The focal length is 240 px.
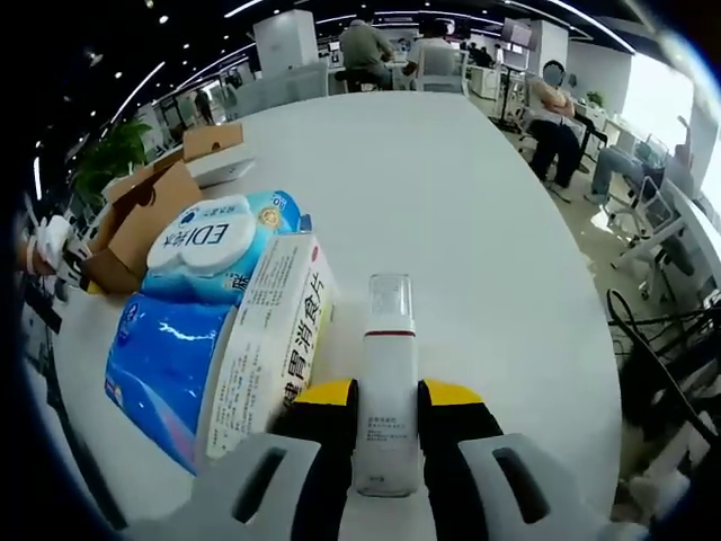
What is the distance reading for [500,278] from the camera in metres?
0.168

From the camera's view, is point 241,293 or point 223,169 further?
point 223,169

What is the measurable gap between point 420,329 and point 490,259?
8.6cm

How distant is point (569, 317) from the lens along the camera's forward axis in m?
0.139

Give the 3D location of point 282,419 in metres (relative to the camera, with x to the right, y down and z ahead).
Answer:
(-0.037, 0.058, 0.078)

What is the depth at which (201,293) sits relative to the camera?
0.125 meters

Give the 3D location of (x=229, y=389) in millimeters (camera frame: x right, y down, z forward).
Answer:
(-58, 45, 75)

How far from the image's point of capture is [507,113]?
2.267 m

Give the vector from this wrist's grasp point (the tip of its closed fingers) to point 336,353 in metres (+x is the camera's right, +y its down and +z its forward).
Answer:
(-0.036, -0.006, 0.018)

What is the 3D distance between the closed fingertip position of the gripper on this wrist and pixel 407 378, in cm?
3.1

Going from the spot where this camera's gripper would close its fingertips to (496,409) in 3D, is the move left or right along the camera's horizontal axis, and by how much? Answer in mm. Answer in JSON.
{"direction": "right", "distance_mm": 62}

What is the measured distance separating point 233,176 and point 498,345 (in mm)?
432

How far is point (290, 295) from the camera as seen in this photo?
0.331ft

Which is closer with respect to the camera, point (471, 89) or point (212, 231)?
point (212, 231)

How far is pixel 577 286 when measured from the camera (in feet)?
0.505

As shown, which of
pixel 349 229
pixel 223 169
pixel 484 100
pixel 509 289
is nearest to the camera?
pixel 509 289

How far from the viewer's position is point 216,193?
0.307 meters

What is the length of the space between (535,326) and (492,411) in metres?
0.070

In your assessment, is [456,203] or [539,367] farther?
[456,203]

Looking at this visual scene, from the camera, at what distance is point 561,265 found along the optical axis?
0.169m

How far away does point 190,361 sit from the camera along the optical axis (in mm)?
90

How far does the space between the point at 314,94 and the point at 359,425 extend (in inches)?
40.08

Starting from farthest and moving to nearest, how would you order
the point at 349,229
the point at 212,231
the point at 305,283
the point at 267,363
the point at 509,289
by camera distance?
the point at 349,229
the point at 509,289
the point at 212,231
the point at 305,283
the point at 267,363

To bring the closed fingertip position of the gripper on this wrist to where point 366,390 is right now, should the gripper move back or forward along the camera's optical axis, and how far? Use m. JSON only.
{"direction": "back", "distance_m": 0.031}

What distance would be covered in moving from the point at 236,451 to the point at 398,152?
0.354 metres

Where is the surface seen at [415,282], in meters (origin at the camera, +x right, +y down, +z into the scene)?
(0.030, 0.004, 0.174)

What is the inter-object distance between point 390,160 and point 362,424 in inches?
11.79
